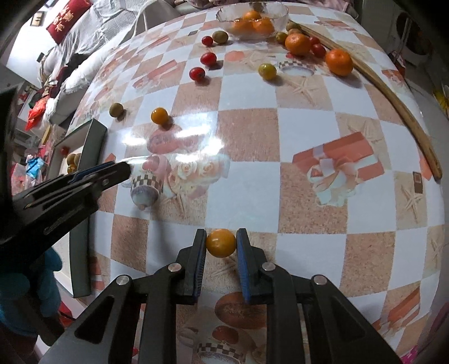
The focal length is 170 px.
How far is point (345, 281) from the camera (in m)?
0.11
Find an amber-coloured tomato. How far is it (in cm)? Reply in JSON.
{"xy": [220, 242], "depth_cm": 11.0}
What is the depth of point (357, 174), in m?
0.13
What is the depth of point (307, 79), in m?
0.16
